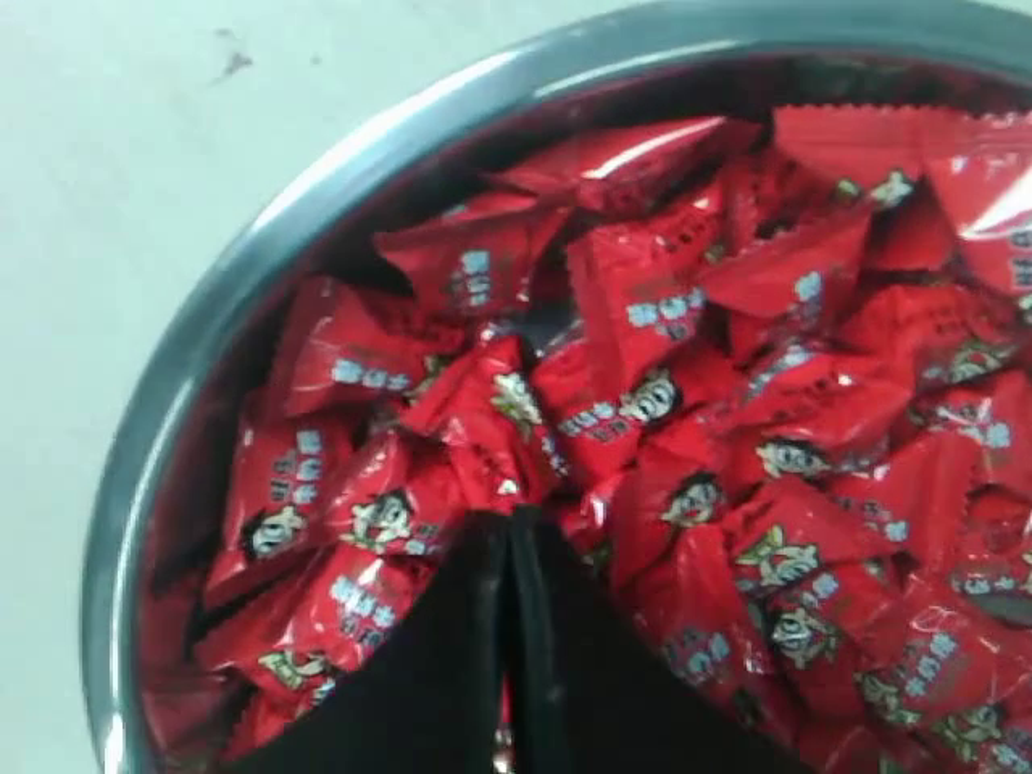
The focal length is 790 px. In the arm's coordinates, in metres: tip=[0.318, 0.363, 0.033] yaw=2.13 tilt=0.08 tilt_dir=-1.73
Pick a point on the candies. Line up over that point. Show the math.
Candies: pixel (726, 323)
Spot straight below the gripper: (513, 511)
Error right in the image ≈ 0.036 m
Error up in the image ≈ 0.032 m
Image right, in the arm's axes = (cos(yaw), sin(yaw)) = (cos(2.13), sin(2.13)) = (-0.531, 0.848)
Image up, in the arm's axes = (-sin(yaw), cos(yaw)) = (-0.848, -0.531)
Move = error right × image right + error up × image up = 0.036 × (-0.531, 0.848) + 0.032 × (-0.848, -0.531) = (-0.046, 0.014) m
New position = tip + move = (0.318, 0.363) + (-0.046, 0.014) = (0.272, 0.377) m
Distance to move = √((-0.046)² + 0.014²) = 0.048 m
Lined up already (within 0.02 m)? 0.048 ≥ 0.02, so no
